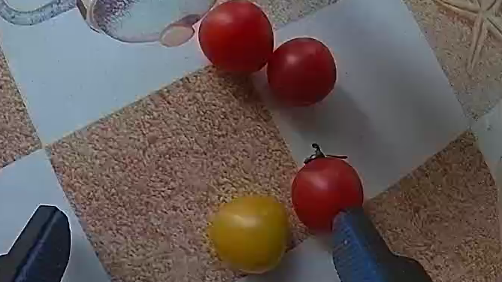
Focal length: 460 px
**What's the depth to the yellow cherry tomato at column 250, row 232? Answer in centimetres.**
About 11.6 centimetres

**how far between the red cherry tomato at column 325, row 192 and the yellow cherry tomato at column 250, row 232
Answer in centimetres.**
About 2.3 centimetres

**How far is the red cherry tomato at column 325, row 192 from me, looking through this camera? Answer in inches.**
About 4.7 inches

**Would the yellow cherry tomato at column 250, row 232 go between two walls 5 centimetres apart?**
Yes

